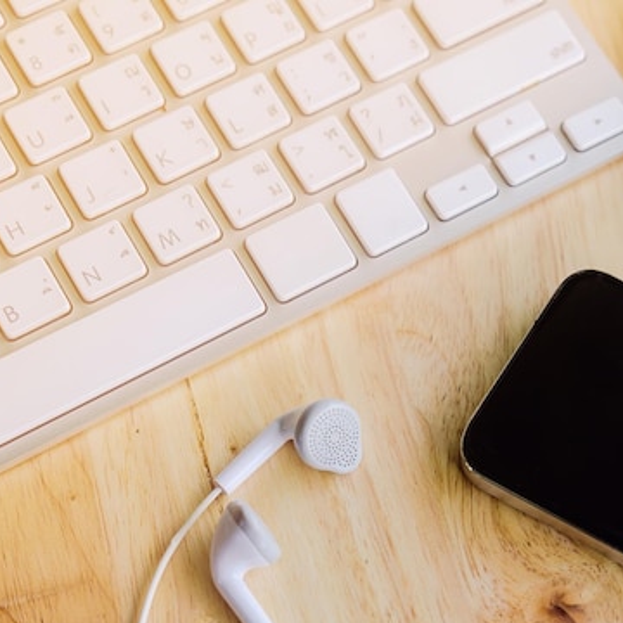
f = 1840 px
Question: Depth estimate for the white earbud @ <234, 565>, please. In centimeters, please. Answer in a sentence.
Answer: The depth of the white earbud @ <234, 565> is 38.5 centimeters.

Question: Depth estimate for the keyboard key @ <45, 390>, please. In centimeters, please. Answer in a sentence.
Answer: The depth of the keyboard key @ <45, 390> is 39.6 centimeters.

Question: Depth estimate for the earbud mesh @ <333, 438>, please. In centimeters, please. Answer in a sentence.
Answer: The depth of the earbud mesh @ <333, 438> is 39.3 centimeters.

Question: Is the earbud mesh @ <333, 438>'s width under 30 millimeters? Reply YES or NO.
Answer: YES

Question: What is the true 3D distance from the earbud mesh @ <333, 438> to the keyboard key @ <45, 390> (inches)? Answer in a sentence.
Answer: A string stretched from the earbud mesh @ <333, 438> to the keyboard key @ <45, 390> would measure 2.5 inches.

